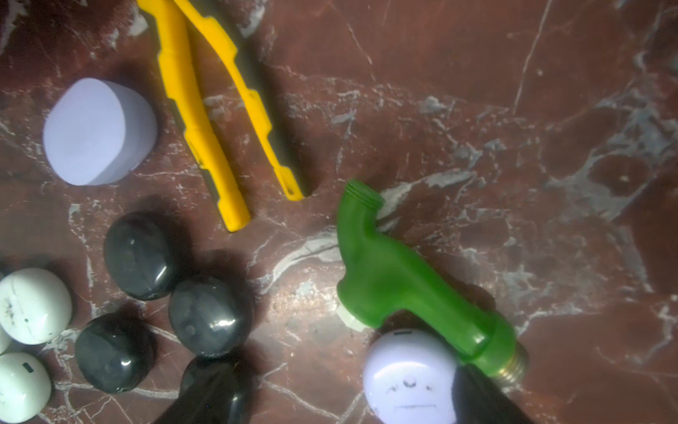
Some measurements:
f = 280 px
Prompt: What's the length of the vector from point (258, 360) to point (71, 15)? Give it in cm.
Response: I'd say 22.1 cm.

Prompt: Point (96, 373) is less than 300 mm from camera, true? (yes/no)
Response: Yes

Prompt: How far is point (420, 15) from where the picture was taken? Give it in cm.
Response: About 12.6 cm.

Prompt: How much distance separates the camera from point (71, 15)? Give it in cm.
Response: I'd say 16.7 cm.

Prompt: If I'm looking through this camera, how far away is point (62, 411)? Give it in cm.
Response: About 22.6 cm.

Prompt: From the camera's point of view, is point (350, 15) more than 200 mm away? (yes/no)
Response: No

